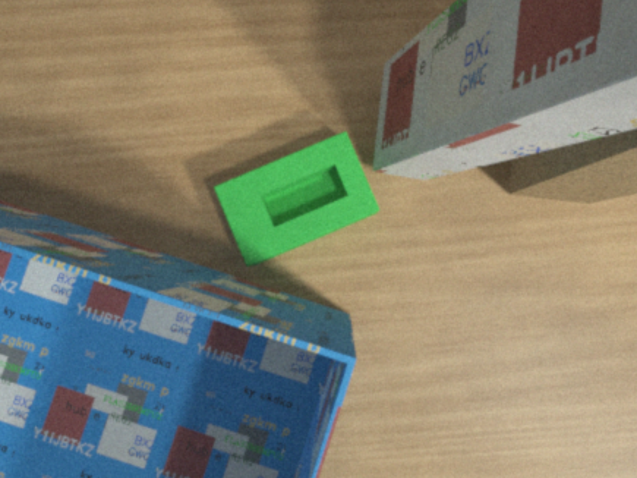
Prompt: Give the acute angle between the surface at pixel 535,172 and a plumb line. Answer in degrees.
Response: 0

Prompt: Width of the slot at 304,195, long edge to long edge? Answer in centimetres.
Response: 1.6

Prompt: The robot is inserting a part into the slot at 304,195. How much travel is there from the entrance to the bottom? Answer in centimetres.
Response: 1.4

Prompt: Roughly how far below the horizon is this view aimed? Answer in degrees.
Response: 87

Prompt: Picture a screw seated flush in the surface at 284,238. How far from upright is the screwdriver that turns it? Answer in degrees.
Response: 1

